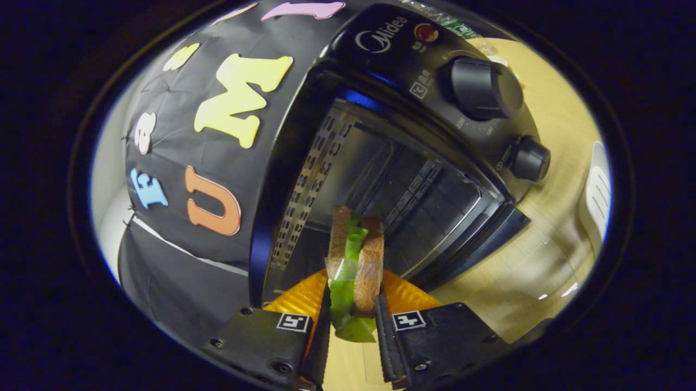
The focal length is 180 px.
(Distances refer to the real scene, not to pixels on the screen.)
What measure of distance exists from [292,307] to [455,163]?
0.123m

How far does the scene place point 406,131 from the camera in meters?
0.067

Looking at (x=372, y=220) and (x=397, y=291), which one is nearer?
(x=397, y=291)

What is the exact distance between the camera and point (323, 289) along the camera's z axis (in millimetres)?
96

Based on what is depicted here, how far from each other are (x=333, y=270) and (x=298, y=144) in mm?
83

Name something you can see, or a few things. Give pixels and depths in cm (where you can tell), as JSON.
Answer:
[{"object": "sandwich", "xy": [355, 260], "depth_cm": 10.1}, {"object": "open electric oven", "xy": [435, 179]}]

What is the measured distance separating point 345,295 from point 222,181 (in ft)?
1.875

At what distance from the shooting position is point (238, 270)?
618mm

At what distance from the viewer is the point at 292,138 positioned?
6.5cm

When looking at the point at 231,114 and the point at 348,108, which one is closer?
the point at 348,108

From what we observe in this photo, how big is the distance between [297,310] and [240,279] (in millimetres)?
799

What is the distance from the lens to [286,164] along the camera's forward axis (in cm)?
7.3

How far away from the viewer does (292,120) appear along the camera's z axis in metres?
0.060

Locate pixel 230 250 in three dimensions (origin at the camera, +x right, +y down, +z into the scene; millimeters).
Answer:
(-503, 250, 588)

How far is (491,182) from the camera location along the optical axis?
0.083 m

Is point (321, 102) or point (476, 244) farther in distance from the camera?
point (476, 244)

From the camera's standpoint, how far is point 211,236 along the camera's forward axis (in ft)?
1.811

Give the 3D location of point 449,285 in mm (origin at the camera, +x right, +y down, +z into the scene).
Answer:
(116, 115, 154)
